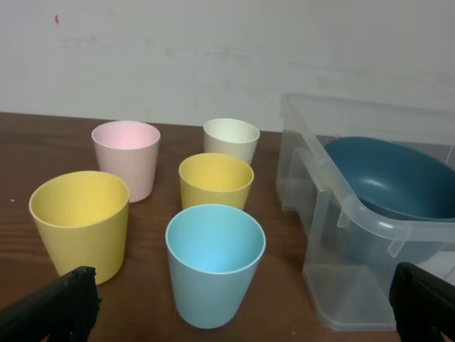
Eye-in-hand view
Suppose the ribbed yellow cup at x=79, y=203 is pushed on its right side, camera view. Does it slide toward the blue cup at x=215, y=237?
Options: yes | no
no
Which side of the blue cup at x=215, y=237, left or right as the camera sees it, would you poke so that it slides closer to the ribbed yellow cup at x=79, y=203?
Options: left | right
right
